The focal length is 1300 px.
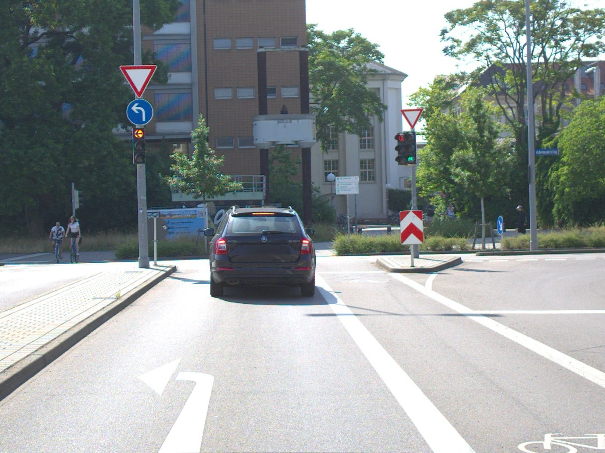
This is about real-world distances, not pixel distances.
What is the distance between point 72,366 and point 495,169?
143 ft

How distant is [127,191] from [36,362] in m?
59.1

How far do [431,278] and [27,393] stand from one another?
54.9ft

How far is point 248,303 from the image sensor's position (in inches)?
775

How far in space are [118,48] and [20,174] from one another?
29.5 ft

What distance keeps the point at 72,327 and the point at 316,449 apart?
6929mm

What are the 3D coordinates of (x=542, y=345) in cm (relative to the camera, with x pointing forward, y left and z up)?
(1398, -257, -128)

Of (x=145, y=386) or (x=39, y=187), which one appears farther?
(x=39, y=187)

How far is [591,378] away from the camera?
37.3 feet

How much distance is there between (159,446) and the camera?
8.02m

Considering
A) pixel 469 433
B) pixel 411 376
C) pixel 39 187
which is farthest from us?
pixel 39 187

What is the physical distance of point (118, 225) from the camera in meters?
75.1

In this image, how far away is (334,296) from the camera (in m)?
21.0

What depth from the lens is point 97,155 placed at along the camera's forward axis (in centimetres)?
6764

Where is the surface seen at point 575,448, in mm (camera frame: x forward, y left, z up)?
(8136, -1705, -1383)

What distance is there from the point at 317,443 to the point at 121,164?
61750mm

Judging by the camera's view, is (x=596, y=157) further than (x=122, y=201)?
No

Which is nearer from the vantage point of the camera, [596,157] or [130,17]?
[596,157]

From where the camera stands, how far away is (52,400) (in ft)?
32.6

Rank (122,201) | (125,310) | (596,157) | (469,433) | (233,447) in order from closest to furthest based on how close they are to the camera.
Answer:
(233,447), (469,433), (125,310), (596,157), (122,201)

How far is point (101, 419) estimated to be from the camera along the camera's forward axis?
9.08 m

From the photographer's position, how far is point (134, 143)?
79053mm

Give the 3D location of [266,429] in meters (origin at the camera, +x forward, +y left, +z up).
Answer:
(8.74, 0.24, -1.36)
